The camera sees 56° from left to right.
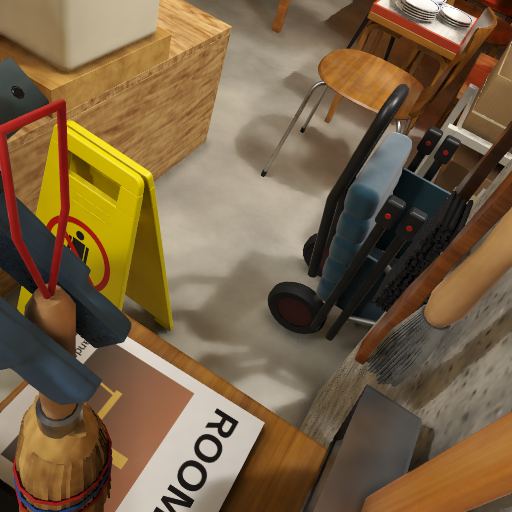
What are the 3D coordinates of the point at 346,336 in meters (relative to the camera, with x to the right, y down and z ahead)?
(0.285, 0.253, 1.521)

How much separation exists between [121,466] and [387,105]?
0.781 m

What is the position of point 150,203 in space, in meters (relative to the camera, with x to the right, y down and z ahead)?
(-0.196, -0.097, 0.897)

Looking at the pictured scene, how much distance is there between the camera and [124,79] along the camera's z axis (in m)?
1.245

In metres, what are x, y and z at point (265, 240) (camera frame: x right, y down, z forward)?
(0.033, -0.054, 1.698)

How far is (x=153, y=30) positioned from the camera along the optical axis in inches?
49.89

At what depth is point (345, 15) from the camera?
3.246 meters

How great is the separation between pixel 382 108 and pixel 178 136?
3.070 ft

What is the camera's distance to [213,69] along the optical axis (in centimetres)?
167.1

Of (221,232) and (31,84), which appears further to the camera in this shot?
(221,232)

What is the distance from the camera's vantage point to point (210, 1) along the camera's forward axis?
9.294 ft

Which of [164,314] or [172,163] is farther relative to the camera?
[172,163]

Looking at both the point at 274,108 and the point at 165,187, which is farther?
the point at 274,108

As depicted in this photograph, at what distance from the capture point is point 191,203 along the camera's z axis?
1.719 meters

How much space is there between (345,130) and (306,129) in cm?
21.3

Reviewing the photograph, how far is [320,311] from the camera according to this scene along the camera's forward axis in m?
1.296

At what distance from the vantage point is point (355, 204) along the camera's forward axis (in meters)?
1.074

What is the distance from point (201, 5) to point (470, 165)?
2034 mm

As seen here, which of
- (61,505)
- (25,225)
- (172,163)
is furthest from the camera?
(172,163)

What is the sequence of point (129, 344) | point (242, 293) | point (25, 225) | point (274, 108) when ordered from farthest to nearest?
point (274, 108), point (242, 293), point (129, 344), point (25, 225)

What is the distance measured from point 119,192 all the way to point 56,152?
0.491ft

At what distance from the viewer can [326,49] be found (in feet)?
9.278

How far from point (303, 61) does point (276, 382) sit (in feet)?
6.355
